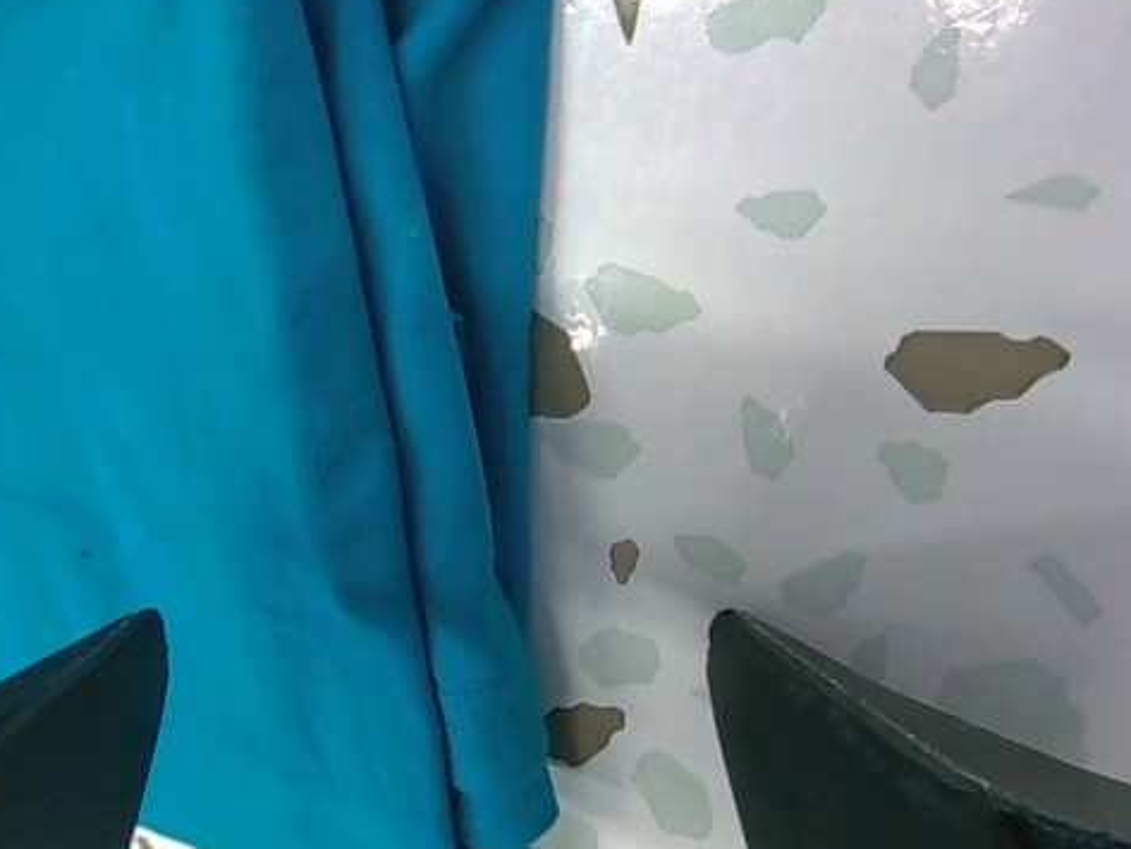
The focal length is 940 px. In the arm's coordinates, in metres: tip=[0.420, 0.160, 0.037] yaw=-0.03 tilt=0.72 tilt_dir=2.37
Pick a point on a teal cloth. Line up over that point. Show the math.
Teal cloth: at (120, 211)
Where the gripper would land: (445, 625)
Gap right in the picture ~ -0.057 m
Gap up in the picture ~ 0.061 m
Picture right, in the arm's axes = (cos(yaw), sin(yaw)) = (cos(-0.03), sin(-0.03)) = (1.000, -0.030)
Picture up, in the arm's axes = (-sin(yaw), cos(yaw)) = (0.030, 1.000)
Move = gap right * picture right + gap up * picture up = -0.057 * (1.000, -0.030) + 0.061 * (0.030, 1.000) = (-0.055, 0.063) m
Goal = tip + move = (0.420, 0.160) + (-0.055, 0.063) = (0.365, 0.223) m
Distance to move = sqrt((-0.055)**2 + 0.063**2) = 0.084 m
Lined up already (within 0.02 m)? 0.084 >= 0.02, so no
